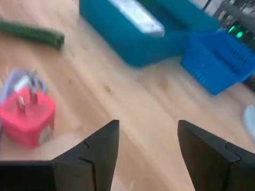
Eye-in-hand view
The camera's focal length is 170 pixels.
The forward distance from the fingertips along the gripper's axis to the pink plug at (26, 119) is 0.02 m.
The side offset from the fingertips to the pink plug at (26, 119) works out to 0.09 m to the left.
